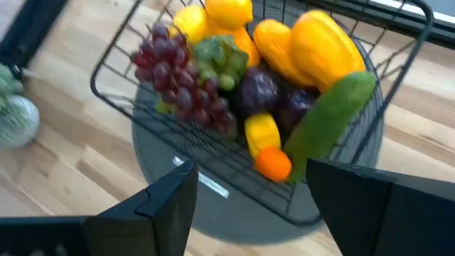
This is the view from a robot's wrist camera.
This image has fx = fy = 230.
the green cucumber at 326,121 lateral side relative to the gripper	right
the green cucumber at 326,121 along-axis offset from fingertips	11.5 centimetres
